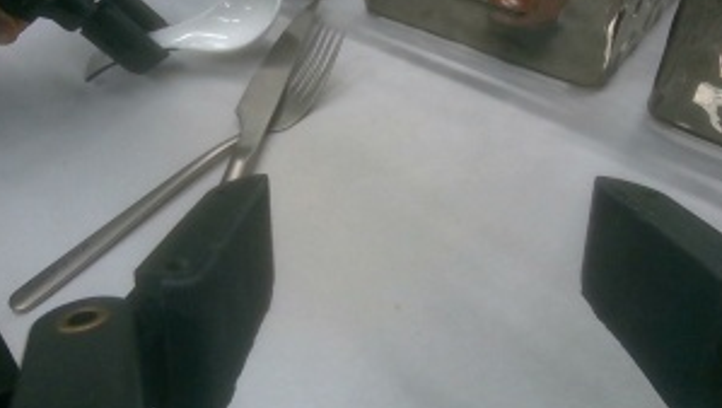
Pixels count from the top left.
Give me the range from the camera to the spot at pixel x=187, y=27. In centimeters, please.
30.2 centimeters
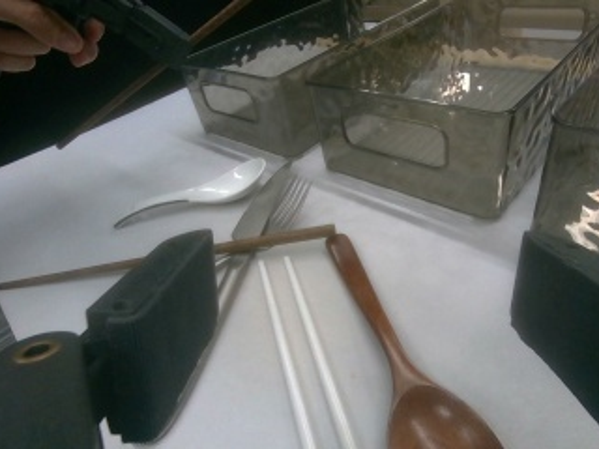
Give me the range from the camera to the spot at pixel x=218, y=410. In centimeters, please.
19.6 centimeters
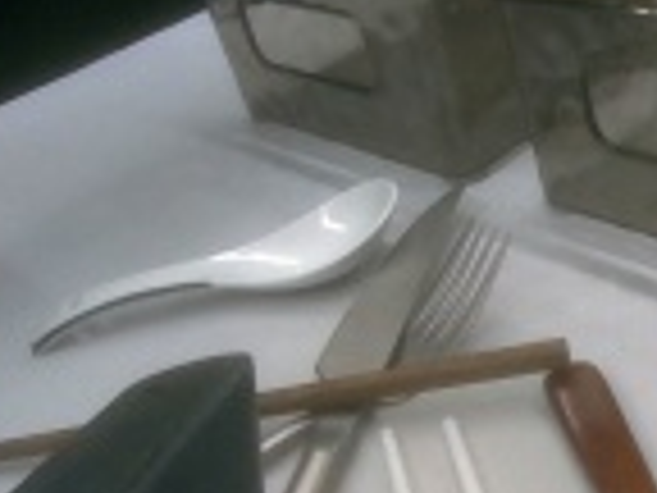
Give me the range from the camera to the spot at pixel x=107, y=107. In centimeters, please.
53.4 centimeters
